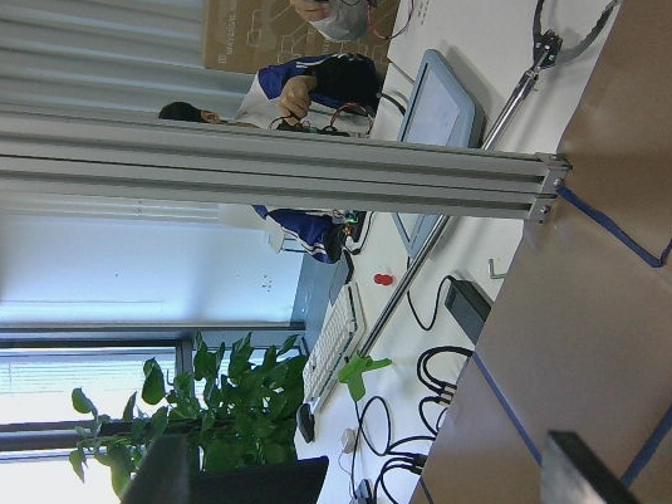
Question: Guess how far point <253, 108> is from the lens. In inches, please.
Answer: 63.0 inches

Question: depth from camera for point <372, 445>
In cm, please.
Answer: 121.7 centimeters

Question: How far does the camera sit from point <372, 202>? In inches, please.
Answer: 21.0 inches

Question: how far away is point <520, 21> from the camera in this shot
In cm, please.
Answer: 78.1 centimeters

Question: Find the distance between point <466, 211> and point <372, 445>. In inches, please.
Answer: 30.9 inches

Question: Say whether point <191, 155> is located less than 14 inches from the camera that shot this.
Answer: nope

